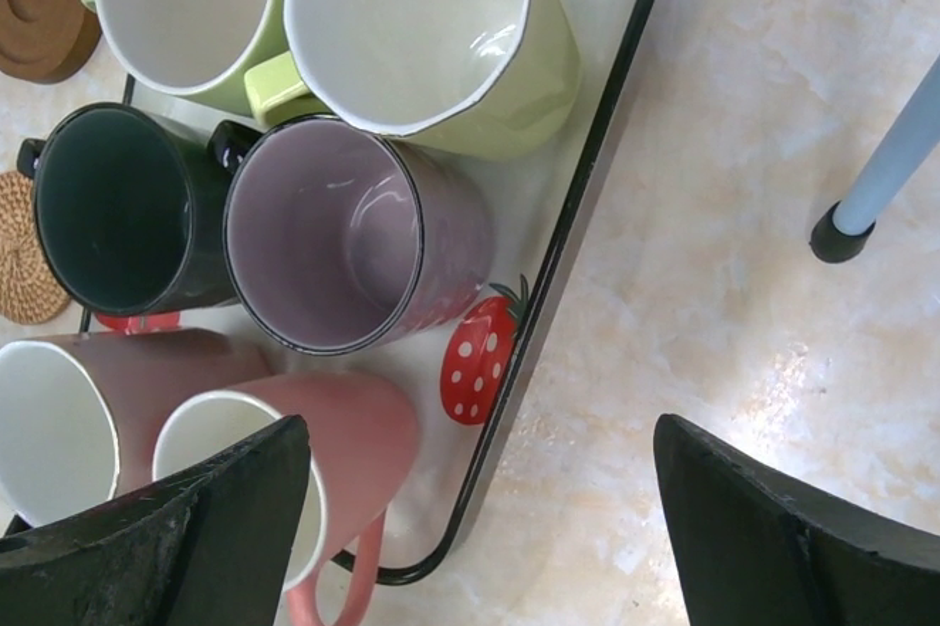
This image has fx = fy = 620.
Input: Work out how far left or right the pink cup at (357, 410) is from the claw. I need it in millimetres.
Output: left by 57 millimetres
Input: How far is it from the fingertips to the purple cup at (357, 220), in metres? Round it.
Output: around 0.19 metres
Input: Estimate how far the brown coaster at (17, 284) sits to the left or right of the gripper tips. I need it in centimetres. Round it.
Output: left by 31 centimetres
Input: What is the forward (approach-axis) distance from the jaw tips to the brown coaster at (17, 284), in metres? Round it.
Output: around 0.21 metres
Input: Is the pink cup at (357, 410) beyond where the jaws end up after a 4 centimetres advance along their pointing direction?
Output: yes
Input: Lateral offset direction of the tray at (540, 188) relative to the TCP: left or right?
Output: right
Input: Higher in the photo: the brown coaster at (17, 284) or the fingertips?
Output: the brown coaster at (17, 284)
